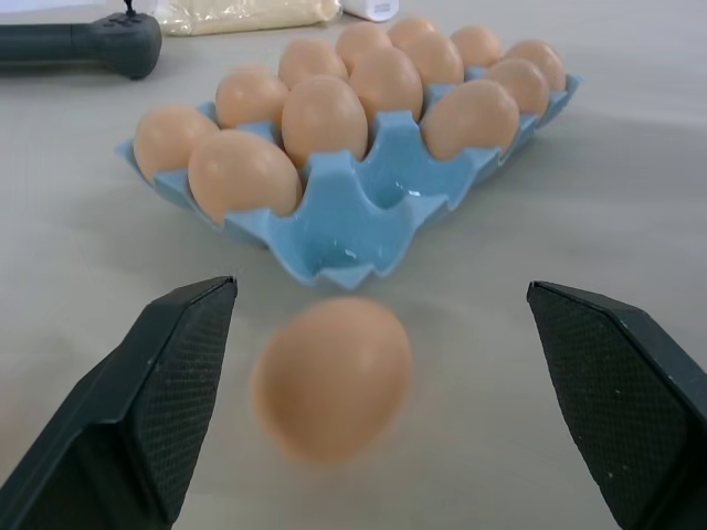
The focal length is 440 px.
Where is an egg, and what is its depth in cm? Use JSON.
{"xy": [329, 381], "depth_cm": 10.1}
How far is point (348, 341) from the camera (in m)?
0.106
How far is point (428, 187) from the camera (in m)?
0.192
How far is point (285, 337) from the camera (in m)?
0.111
